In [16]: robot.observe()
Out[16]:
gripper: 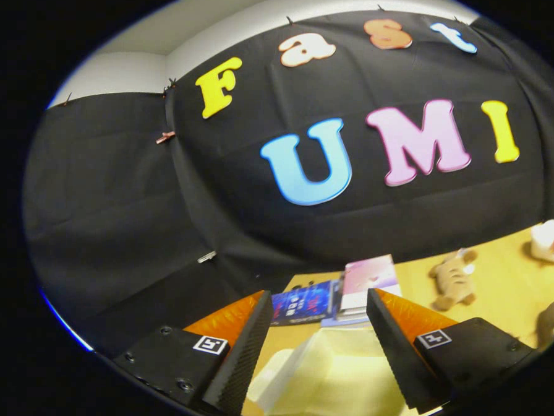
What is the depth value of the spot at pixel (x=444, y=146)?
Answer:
approx. 0.505 m
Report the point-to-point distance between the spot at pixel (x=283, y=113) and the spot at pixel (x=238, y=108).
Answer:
approx. 0.225 m
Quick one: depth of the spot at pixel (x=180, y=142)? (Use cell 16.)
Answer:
approx. 0.965 m
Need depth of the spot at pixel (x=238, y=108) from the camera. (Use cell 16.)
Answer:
approx. 0.783 m
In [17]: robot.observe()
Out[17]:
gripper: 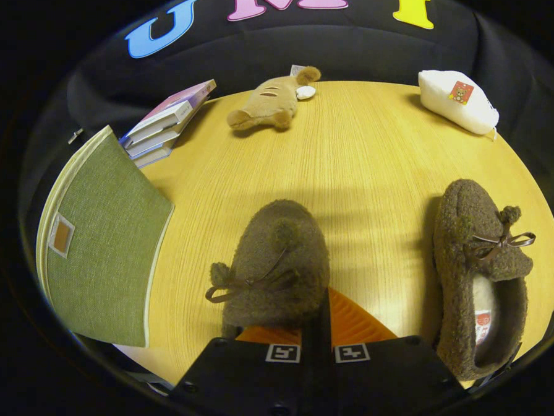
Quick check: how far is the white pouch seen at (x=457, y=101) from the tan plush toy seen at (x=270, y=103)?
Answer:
approx. 0.336 m
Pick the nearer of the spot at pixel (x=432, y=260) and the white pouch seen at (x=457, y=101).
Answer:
the spot at pixel (x=432, y=260)
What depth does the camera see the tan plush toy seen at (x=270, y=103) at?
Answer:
approx. 0.313 m
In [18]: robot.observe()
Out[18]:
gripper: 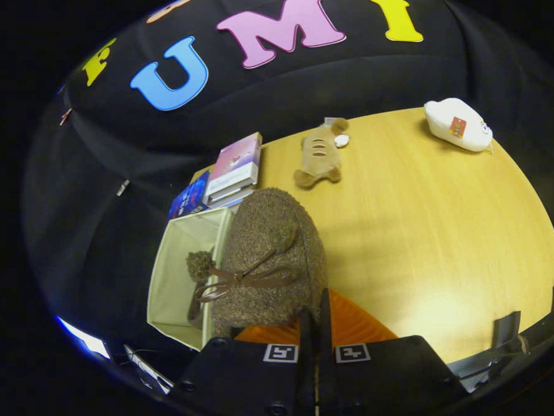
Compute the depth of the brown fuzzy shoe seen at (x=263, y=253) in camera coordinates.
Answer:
approx. 0.130 m
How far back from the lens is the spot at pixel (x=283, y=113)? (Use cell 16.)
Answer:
approx. 0.713 m
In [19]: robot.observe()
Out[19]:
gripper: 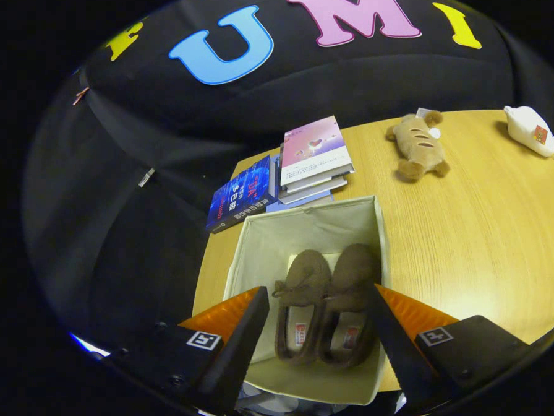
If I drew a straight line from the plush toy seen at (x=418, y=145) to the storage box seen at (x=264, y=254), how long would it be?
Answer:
approx. 0.401 m
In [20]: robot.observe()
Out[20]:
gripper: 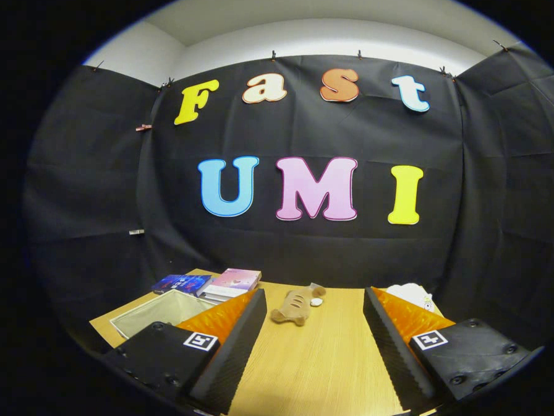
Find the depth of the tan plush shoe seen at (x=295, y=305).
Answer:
approx. 0.589 m
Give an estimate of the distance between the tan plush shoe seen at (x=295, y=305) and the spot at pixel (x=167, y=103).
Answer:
approx. 1.515 m
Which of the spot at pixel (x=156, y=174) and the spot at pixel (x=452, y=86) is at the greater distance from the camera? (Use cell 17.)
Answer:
the spot at pixel (x=156, y=174)
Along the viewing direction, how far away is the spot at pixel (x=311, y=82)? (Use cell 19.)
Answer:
approx. 0.517 m
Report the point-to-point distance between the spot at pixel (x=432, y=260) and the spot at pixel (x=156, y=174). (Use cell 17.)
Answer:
approx. 0.493 m
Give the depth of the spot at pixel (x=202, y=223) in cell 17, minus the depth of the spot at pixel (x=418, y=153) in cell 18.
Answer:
-0.138 m
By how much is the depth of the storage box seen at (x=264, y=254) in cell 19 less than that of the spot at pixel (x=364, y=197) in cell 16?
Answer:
0.359 m
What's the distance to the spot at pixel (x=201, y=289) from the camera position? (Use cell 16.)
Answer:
approx. 0.797 m
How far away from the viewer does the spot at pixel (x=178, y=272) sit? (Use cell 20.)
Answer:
approx. 1.101 m
